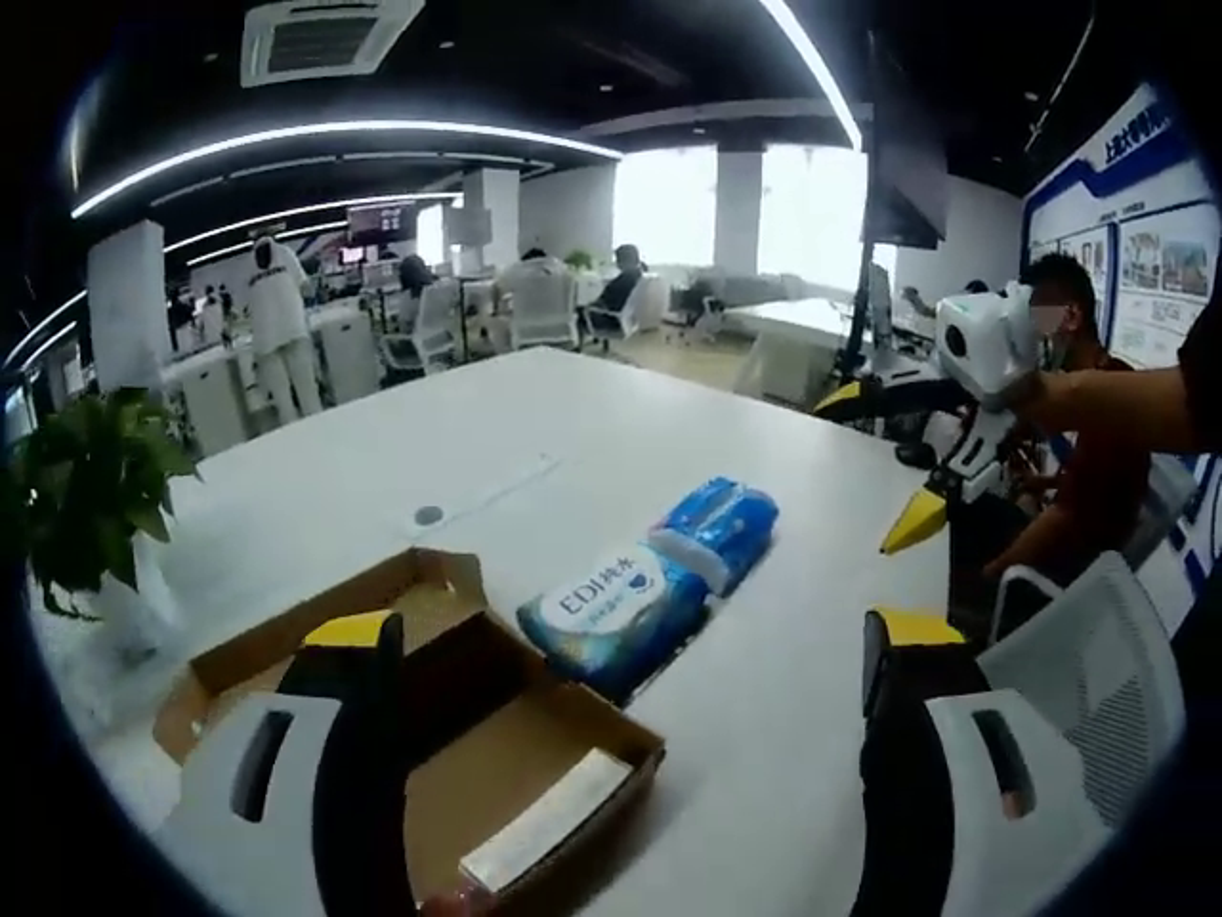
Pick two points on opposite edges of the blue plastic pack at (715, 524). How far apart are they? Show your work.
Real size ~ 10.5 cm
Edge pixels: (683, 500), (758, 557)
Apparent size = sqrt((758 - 683)**2 + (557 - 500)**2) = 94 px
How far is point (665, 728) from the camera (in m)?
0.26
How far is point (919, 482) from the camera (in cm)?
57.4
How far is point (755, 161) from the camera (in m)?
4.13
